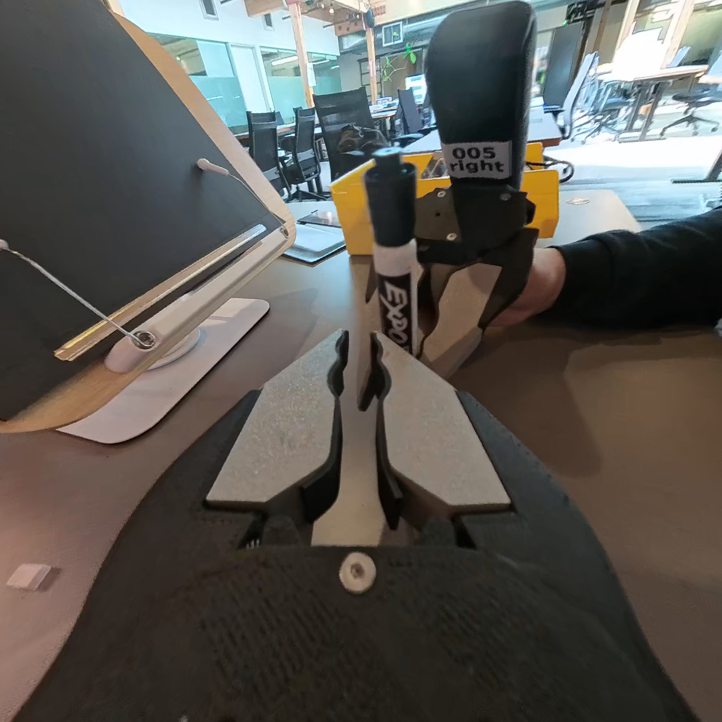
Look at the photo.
[request] What distance separates the point at (x=401, y=400) from the camera? Tell me briefly.
[reply] I'd estimate 9.1 cm.
[request] Please determine how far apart the point at (x=16, y=61) and the point at (x=653, y=552) are. Tell me briefly.
[reply] Straight line: 46.1 cm.
[request] Work out how far the point at (x=317, y=536) is from the camera's viewpoint. Tell me briefly.
[reply] Roughly 17.1 cm.
[request] How far is the point at (x=524, y=249) from the point at (x=317, y=536)? Tell me briefly.
[reply] Somewhere around 19.9 cm.
[request] What's the depth to the point at (x=73, y=445)? Tell me briefly.
[reply] Roughly 24.7 cm.
[request] Say whether the point at (x=614, y=668) sits closer to the lens than the point at (x=524, y=249) does. (Y/N)
[reply] Y
